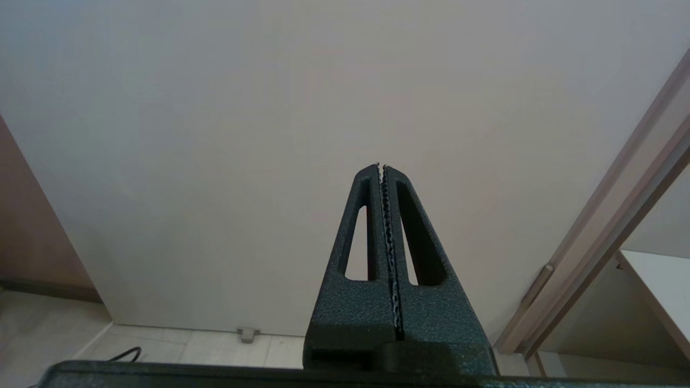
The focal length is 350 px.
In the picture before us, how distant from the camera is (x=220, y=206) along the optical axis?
23.12 inches

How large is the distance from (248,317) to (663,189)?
0.795 meters

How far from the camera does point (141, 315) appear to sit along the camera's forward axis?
31.67 inches

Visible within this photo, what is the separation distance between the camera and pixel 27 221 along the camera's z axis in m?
0.729

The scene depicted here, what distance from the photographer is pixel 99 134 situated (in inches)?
20.23

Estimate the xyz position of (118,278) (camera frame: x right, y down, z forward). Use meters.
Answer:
(-0.473, 0.170, 0.717)

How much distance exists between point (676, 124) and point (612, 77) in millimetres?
110

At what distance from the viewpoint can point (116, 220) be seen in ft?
2.021

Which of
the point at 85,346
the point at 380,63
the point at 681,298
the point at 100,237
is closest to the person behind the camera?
the point at 380,63

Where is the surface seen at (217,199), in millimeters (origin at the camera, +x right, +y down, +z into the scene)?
(-213, 3, 578)

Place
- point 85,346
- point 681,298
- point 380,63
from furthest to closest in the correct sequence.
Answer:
point 85,346 → point 681,298 → point 380,63

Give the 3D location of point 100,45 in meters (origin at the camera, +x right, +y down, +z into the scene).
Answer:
(-0.314, -0.196, 0.439)

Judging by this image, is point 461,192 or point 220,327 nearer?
point 461,192

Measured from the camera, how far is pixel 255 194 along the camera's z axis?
22.38 inches

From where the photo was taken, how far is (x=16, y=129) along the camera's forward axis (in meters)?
0.516

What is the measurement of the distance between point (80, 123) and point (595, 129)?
0.738 metres

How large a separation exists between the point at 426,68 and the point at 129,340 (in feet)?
2.776

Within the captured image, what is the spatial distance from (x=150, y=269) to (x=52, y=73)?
0.392m

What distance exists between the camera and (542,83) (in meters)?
0.437

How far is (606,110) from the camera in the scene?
452 millimetres

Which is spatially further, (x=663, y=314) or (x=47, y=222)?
(x=47, y=222)

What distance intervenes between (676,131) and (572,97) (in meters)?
0.144

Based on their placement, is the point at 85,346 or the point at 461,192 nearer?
the point at 461,192
